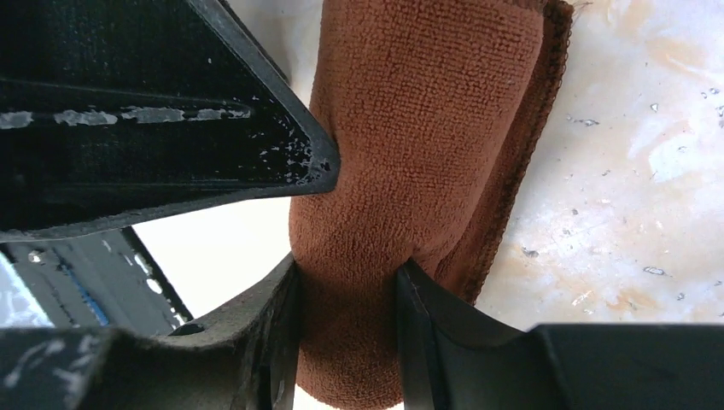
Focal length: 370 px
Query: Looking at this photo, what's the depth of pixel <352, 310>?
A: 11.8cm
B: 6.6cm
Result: A
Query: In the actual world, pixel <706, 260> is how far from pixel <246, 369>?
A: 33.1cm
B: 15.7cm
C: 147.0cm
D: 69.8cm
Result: B
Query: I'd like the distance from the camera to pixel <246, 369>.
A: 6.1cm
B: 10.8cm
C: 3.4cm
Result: A
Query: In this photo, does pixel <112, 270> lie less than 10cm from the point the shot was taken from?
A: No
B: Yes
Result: A
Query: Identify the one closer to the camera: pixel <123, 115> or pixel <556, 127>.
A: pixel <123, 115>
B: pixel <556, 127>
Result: A
